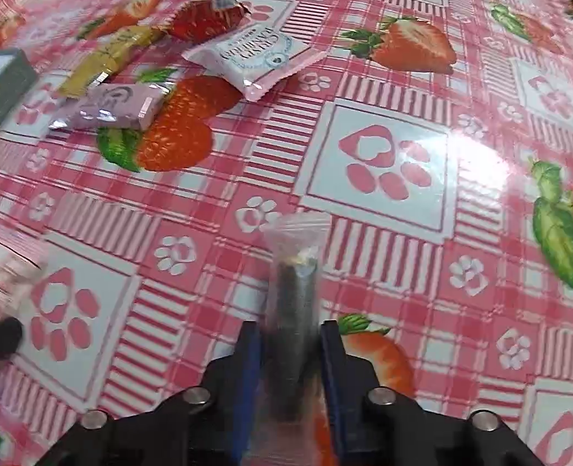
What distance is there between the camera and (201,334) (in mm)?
127

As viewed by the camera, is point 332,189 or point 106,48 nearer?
point 332,189

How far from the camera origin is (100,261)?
0.465 ft

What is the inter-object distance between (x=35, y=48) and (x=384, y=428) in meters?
0.416

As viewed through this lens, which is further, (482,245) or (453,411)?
(482,245)

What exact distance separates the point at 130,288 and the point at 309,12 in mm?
231

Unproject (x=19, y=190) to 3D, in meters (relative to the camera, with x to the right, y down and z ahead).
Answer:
(-0.168, -0.028, 0.164)

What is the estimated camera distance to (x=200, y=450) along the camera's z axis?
0.204 ft

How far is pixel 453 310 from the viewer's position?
128 millimetres

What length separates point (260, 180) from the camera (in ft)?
0.510

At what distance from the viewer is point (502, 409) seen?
108 millimetres

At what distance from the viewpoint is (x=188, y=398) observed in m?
0.074

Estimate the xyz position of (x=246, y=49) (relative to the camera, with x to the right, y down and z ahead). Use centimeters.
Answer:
(-2.3, -10.5, 17.3)

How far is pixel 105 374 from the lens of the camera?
0.393 feet

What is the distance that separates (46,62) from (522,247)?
38.4 centimetres

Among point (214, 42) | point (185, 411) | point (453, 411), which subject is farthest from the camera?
point (214, 42)

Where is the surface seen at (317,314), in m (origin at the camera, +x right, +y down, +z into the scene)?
(0.011, 0.030, 0.122)

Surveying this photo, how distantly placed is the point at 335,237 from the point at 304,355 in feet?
0.173

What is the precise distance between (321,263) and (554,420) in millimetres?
135

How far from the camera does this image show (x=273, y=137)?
0.546 ft

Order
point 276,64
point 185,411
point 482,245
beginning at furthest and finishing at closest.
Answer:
point 276,64, point 482,245, point 185,411

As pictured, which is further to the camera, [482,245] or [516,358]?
[482,245]

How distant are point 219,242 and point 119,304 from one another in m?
0.053
